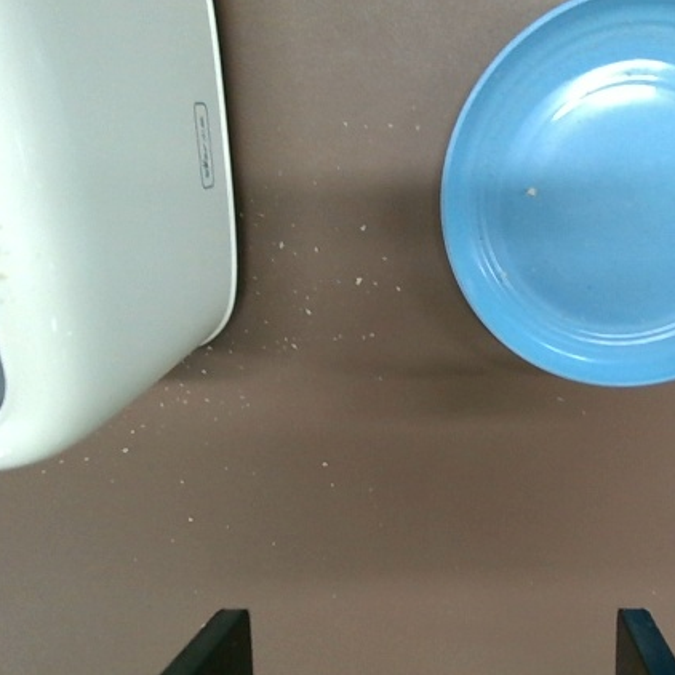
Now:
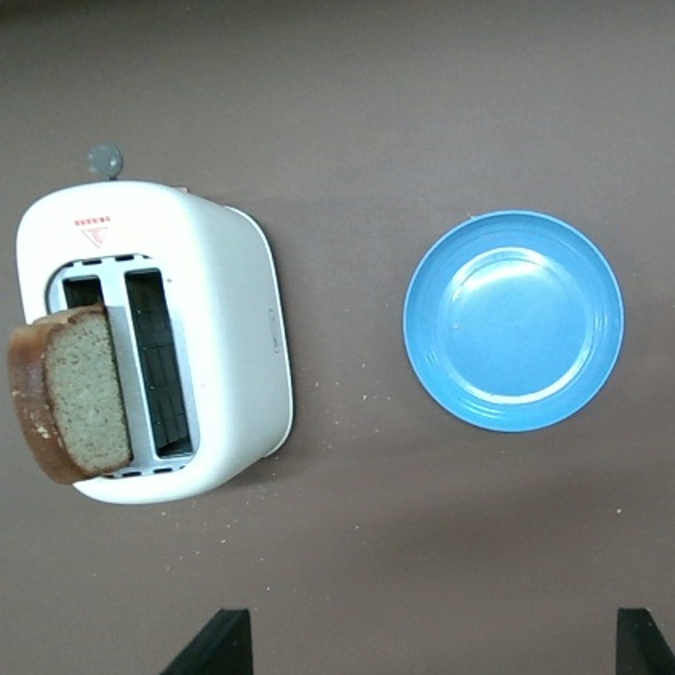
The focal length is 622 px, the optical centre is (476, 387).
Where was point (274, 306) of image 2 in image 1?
[209, 95]
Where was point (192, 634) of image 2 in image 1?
[84, 555]
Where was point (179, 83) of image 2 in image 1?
out of view
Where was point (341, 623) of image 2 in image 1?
[289, 574]
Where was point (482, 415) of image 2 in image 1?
[543, 346]
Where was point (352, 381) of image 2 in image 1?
[341, 250]
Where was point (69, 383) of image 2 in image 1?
out of view
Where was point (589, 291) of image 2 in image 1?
out of view
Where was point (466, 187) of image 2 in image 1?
out of view
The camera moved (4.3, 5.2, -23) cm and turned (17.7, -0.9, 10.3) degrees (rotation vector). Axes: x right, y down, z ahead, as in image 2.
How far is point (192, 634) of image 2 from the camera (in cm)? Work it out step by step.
Same point in image 1: (84, 555)
Lens distortion: small
Corrected for the turn = (84, 555) rotated by (-17.7, 0.9, -10.3) degrees = (94, 867)
Parallax in y = 867 - 634 = 233 px
Pixels from centre = 867 - 387 = 480 px
Depth = (focal length × move down - pixels from centre × move ahead) / parallax = (622 × 5.2 - 480 × (-23)) / 233 = (3234.4 - (-11040)) / 233 = 14274.4 / 233 = 61.3 cm
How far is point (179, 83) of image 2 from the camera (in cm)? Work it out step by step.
Same point in image 1: out of view, so can't triangulate
Depth by eye ≈ 54.5 cm
